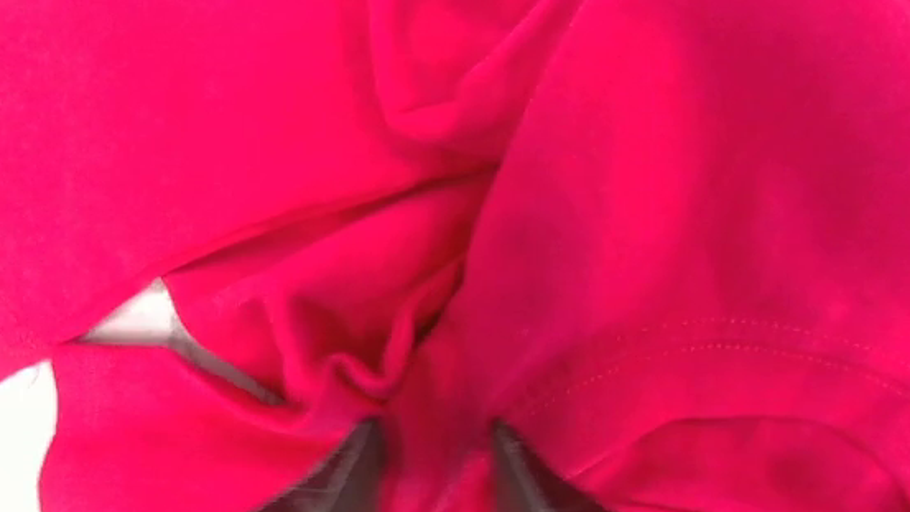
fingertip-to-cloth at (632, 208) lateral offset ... 4.2 cm to the right
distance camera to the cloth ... 13.4 cm
